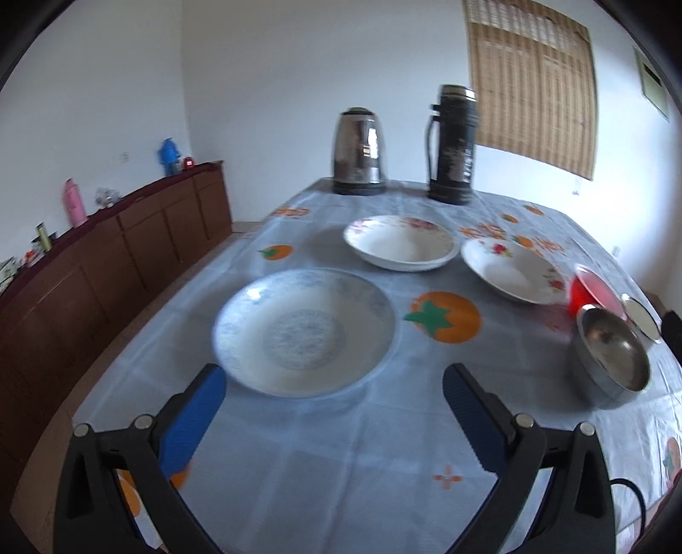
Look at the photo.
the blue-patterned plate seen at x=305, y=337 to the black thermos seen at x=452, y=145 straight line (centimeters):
60
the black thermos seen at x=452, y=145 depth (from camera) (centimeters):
53
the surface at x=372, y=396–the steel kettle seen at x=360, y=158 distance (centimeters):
62
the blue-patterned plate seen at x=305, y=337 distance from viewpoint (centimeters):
26
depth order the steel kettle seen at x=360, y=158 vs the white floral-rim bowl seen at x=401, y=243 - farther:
steel kettle
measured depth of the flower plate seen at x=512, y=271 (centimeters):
35
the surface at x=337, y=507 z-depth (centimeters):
13
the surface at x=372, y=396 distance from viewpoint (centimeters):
21
